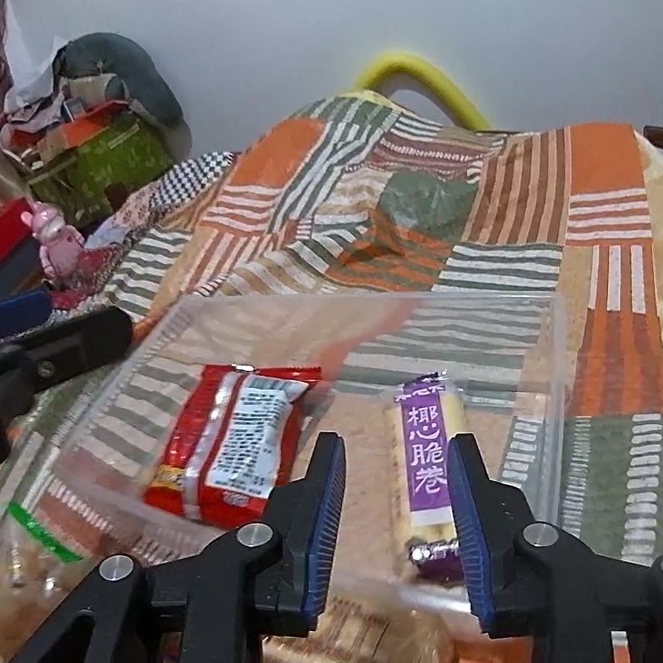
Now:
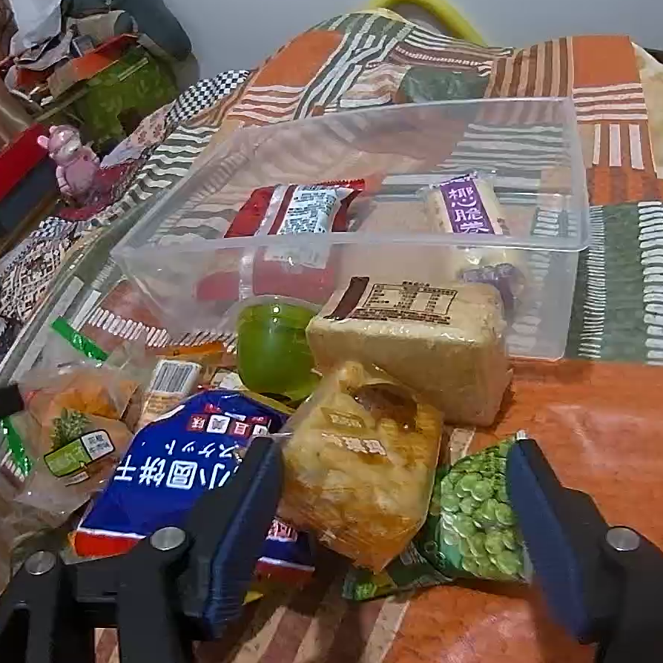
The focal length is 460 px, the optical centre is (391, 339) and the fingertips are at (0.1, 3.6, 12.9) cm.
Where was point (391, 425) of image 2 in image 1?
out of view
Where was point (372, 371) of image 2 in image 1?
out of view
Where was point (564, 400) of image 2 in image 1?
out of view
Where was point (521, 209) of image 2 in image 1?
[496, 418]
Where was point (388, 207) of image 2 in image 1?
[347, 401]
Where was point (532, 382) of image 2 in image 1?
out of view
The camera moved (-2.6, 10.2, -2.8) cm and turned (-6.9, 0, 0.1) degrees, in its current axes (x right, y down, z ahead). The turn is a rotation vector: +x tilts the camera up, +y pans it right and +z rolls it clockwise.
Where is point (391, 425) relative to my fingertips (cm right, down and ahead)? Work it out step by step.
In image 1: out of view, so can't triangulate
Depth ≈ 15.3 cm
Right of the camera = (x - centre x) · depth / focal length = (391 - 391) · 15.3 / 460 = 0.0 cm
Down from the camera = (y - centre y) · depth / focal length = (425 - 339) · 15.3 / 460 = 2.9 cm
Offset = (right, down, depth) - fingertips = (0.0, 2.9, 15.3) - (0.1, 3.6, 12.9) = (-0.1, -0.7, 2.4) cm
Between the fingers? no
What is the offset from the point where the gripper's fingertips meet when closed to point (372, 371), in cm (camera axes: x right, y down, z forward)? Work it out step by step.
In image 1: out of view, so can't triangulate
Depth ≈ 17.3 cm
Right of the camera = (x - centre x) · depth / focal length = (372 - 391) · 17.3 / 460 = -0.7 cm
Down from the camera = (y - centre y) · depth / focal length = (371 - 339) · 17.3 / 460 = 1.2 cm
Offset = (right, down, depth) - fingertips = (-0.7, 1.2, 17.3) - (0.1, 3.6, 12.9) = (-0.8, -2.4, 4.4) cm
Between the fingers? no
